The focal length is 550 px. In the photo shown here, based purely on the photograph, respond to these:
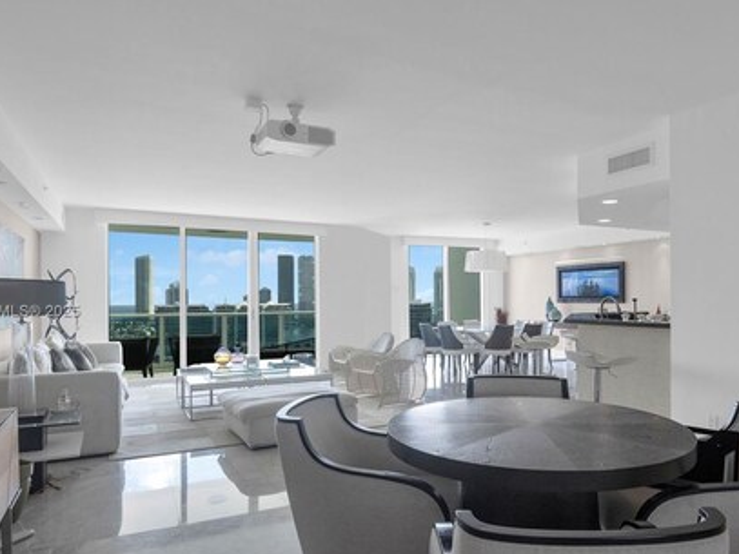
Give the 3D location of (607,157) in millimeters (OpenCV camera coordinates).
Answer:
(2041, -1019, 4610)

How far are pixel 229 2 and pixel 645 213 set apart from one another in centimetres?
438

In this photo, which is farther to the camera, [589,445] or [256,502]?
[256,502]

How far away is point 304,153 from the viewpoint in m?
3.86

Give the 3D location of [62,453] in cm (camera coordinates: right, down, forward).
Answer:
(-174, 102, 333)

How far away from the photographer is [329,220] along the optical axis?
9.32 metres

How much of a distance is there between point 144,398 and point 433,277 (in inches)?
249

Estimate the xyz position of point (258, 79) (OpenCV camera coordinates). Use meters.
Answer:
(-0.62, -1.14, 3.39)

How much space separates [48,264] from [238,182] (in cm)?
355

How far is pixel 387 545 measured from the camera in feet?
6.06

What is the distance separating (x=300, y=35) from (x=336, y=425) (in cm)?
187

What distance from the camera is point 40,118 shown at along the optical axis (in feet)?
13.9

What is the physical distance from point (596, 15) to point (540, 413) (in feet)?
5.88

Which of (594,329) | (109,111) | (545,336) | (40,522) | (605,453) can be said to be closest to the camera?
(605,453)

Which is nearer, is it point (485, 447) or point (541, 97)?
point (485, 447)

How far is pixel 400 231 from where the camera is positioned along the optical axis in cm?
1048

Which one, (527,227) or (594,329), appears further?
(527,227)

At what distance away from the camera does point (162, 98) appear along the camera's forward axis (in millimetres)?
3777

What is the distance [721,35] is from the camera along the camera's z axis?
2587 millimetres

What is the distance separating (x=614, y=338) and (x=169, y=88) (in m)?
4.20

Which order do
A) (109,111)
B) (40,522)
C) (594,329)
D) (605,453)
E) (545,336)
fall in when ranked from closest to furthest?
(605,453) → (40,522) → (109,111) → (594,329) → (545,336)

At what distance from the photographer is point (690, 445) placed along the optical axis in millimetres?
1757

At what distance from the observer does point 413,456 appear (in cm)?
180
